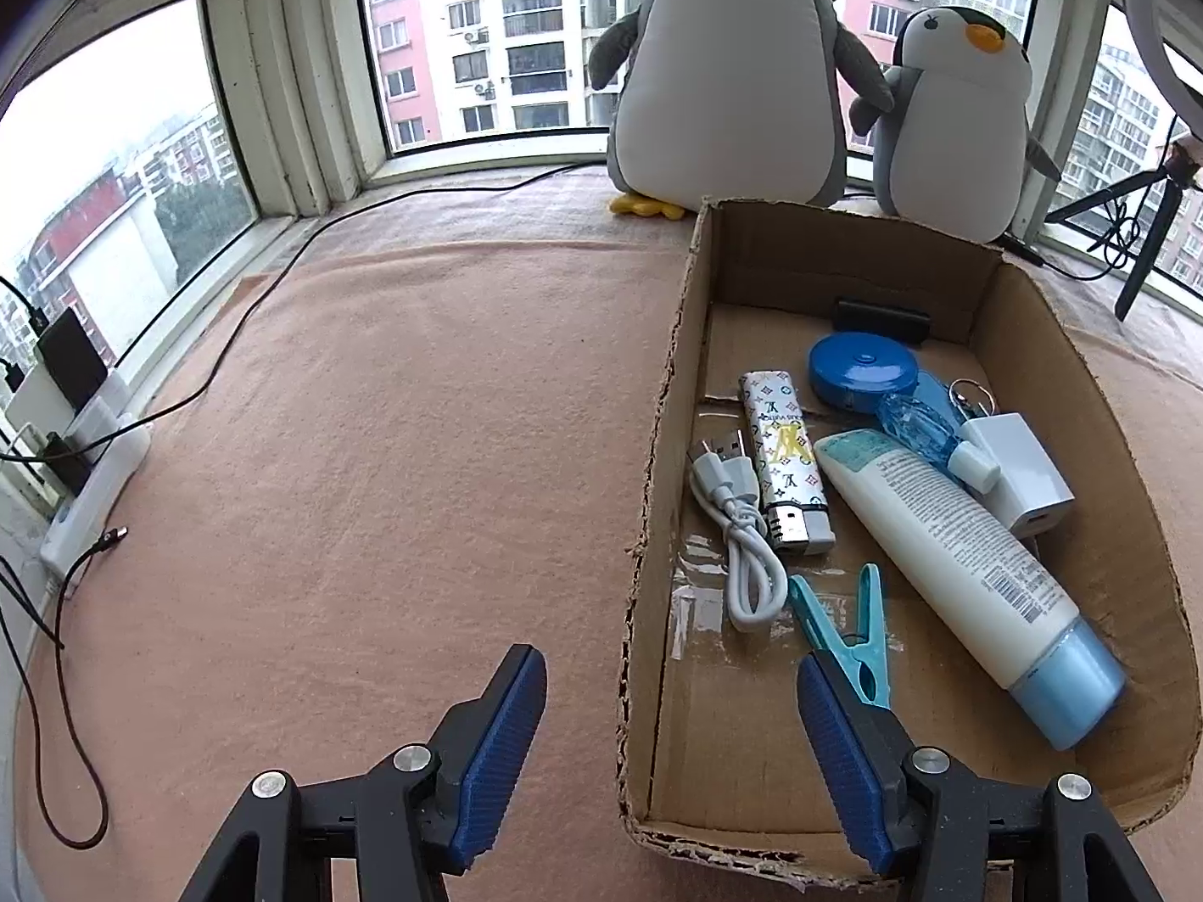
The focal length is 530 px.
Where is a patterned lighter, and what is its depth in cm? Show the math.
Location: (785, 461)
Edge pixels: (754, 469), (815, 457)
Size in the image = √((815 - 754)² + (469 - 457)²) = 62 px
Actual size ≈ 2.4 cm
Distance = focal length · actual size / size in the image = 530 · 2.4 / 62 = 20.5 cm
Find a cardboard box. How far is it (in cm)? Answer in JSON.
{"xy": [668, 417], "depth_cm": 14.6}
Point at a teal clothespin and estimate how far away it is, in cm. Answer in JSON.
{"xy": [848, 635], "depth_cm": 16.3}
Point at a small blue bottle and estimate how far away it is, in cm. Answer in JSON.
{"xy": [920, 427], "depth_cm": 18.4}
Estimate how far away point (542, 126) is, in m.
0.413
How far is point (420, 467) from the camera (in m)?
0.208
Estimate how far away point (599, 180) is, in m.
0.389
